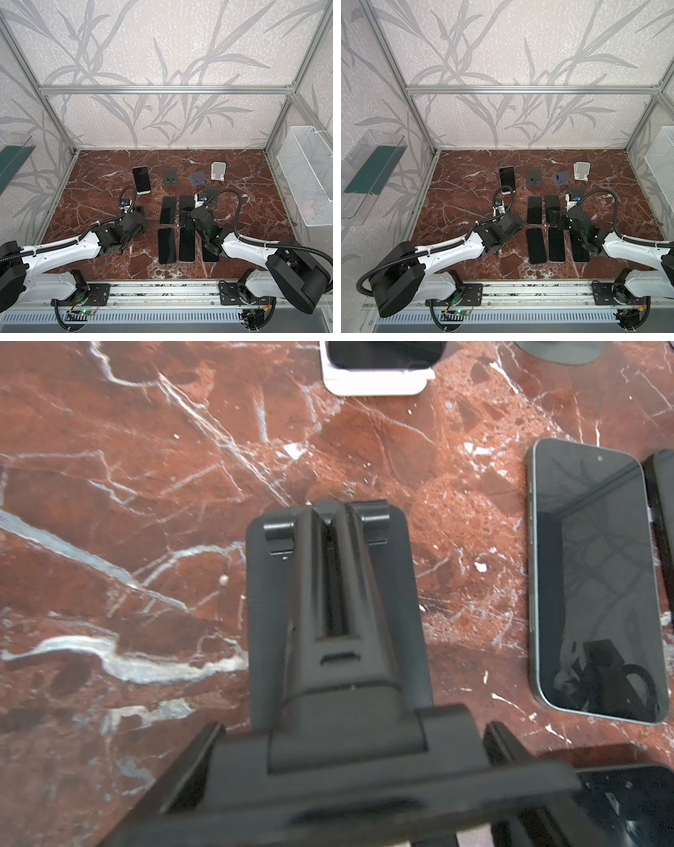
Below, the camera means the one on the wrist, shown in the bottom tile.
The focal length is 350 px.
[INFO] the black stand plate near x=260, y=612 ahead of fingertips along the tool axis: 6.0 cm
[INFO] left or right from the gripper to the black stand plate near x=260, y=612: left
